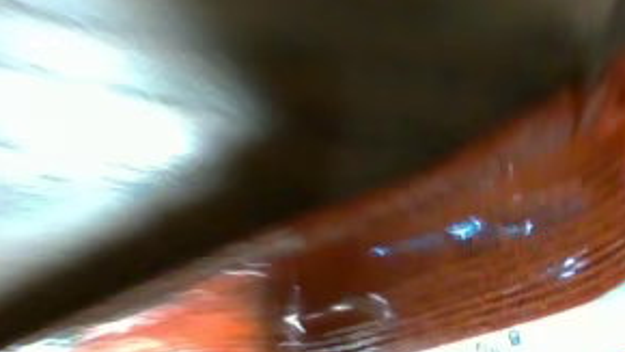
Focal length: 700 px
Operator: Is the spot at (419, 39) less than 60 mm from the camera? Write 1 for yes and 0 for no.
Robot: 0
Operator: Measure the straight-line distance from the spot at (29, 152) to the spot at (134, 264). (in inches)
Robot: around 1.0 in
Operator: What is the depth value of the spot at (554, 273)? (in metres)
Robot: around 0.103 m
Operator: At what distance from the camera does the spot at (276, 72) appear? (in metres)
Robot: around 0.099 m
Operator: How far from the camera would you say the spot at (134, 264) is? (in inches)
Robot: around 4.5 in
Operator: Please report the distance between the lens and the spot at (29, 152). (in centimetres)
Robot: around 10.2 cm
